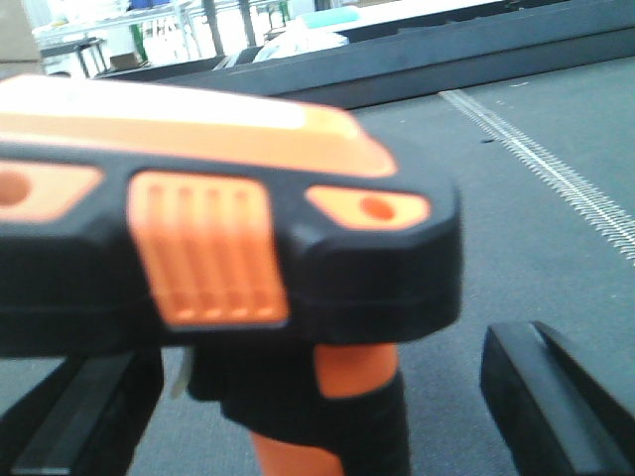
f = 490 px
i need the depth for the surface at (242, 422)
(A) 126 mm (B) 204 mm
(A) 126 mm
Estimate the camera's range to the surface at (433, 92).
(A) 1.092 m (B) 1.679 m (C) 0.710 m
(C) 0.710 m
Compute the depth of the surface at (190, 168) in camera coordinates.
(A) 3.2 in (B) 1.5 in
(A) 3.2 in
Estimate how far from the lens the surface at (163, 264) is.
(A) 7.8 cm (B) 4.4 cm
(A) 7.8 cm
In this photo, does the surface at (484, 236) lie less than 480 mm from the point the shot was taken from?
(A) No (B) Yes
(B) Yes
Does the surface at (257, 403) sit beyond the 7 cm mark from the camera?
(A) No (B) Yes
(B) Yes
